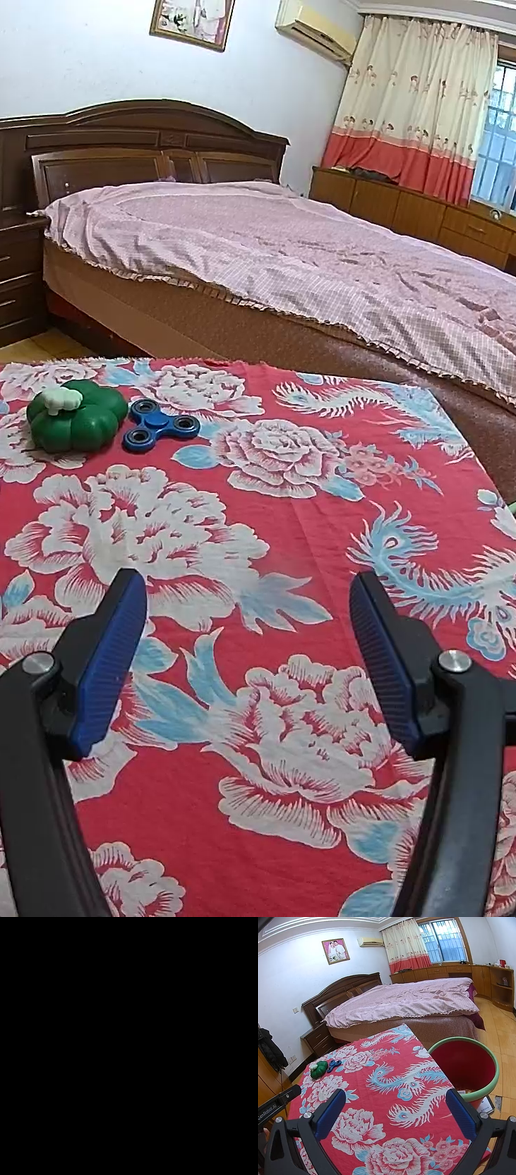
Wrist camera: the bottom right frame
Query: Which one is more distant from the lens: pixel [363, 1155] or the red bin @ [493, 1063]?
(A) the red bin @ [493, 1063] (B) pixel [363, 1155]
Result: (A) the red bin @ [493, 1063]
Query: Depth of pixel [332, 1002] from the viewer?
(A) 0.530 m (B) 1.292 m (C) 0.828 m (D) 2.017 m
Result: (D) 2.017 m
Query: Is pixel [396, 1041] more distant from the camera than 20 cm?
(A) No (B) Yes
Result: (B) Yes
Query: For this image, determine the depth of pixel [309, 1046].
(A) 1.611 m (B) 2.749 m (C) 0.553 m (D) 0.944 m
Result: (A) 1.611 m
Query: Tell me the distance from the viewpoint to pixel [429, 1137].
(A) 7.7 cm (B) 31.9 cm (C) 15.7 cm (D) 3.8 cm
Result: (C) 15.7 cm
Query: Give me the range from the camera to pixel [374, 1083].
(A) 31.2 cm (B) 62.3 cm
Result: (A) 31.2 cm
